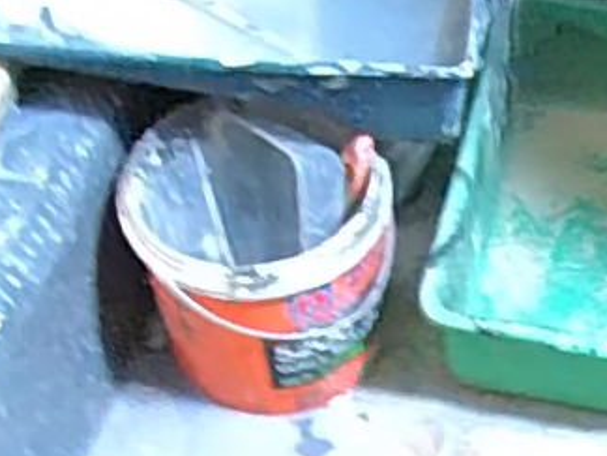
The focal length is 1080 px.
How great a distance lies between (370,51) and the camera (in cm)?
77.5

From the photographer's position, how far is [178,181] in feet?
2.722

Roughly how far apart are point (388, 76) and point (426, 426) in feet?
0.958

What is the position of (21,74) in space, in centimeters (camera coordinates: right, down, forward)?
(-18.8, -10.2, 78.6)

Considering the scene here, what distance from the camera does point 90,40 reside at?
31.43 inches

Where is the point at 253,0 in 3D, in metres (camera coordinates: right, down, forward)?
(-0.034, -0.165, 0.828)

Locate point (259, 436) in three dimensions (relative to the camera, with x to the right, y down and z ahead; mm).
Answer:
(-35, 165, 857)

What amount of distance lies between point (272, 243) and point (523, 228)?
24.0 centimetres

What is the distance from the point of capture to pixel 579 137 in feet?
3.388

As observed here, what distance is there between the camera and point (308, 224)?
78.7 cm

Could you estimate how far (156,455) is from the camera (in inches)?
33.39

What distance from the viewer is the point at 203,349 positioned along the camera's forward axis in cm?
83.9

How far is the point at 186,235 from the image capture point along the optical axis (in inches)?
32.07

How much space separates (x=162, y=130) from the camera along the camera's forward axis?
828mm
